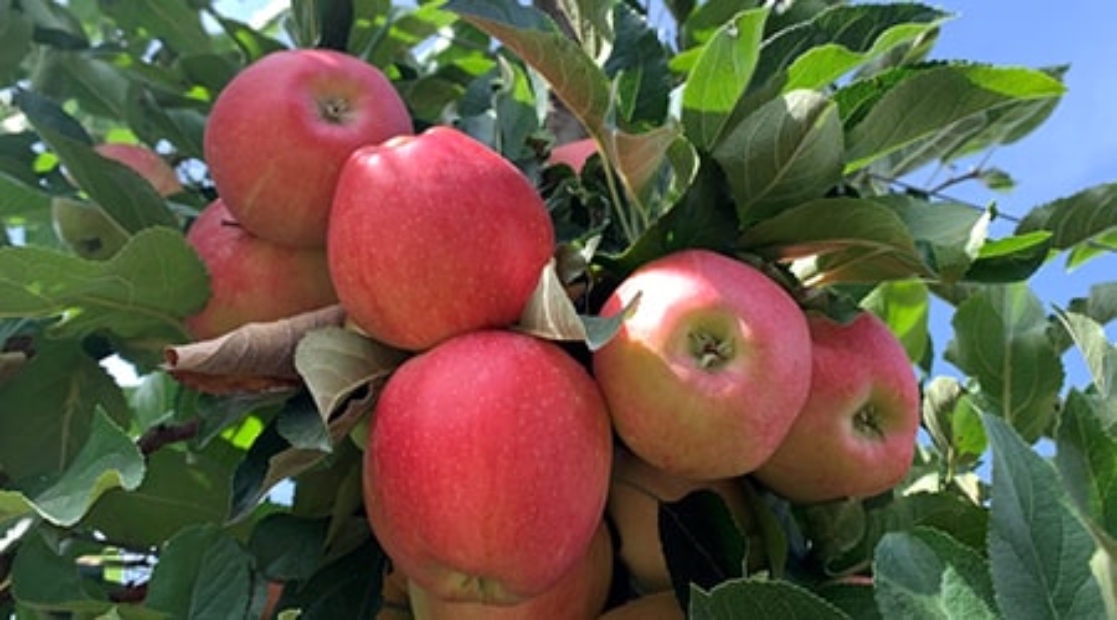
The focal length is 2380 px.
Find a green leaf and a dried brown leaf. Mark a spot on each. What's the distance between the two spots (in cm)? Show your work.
Green leaf: pixel (939, 105), depth: about 76.6 cm
Dried brown leaf: pixel (249, 355), depth: about 74.8 cm
Gap in the image plane: about 23.4 cm
Depth gap = 76.6 - 74.8 = 1.8 cm
Distance = sqrt(gap in the image plane^2 + depth gap^2) = sqrt(23.4^2 + 1.8^2) = 23.5 cm
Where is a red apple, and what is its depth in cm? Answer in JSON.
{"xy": [487, 467], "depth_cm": 69.7}
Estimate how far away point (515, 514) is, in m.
0.696
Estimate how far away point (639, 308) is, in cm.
72.0
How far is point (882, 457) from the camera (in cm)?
75.8
